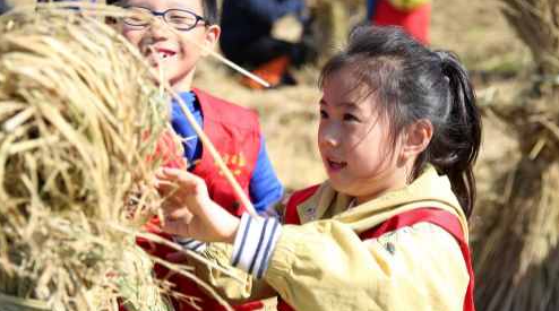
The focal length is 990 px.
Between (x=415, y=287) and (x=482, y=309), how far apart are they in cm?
245

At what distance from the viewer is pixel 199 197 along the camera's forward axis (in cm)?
163

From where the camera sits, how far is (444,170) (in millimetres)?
2108

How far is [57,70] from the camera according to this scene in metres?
1.35

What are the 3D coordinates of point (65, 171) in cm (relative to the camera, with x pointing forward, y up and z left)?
(135, -2, 29)

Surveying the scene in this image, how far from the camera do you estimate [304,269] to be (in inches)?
64.1

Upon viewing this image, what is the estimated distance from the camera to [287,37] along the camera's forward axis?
8678 millimetres

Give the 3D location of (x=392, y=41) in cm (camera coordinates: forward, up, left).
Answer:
(197, 23, -22)

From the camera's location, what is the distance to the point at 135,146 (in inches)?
57.2

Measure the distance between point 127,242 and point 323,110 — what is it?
1.82ft

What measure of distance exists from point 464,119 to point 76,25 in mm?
906

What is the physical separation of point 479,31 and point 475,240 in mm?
4894

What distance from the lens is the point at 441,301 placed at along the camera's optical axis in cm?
169

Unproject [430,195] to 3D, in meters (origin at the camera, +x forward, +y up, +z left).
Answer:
(1.88, -0.08, -0.29)

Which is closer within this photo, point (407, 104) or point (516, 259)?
point (407, 104)

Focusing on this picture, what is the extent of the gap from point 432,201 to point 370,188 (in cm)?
13

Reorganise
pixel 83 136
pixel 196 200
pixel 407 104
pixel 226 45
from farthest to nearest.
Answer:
pixel 226 45 > pixel 407 104 > pixel 196 200 > pixel 83 136

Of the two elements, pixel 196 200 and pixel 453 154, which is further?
pixel 453 154

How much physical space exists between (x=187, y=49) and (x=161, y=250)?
0.44 m

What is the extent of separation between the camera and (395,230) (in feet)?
5.89

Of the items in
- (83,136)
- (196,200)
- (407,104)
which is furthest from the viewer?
(407,104)

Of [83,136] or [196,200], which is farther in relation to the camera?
[196,200]

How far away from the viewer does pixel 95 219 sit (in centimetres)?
142
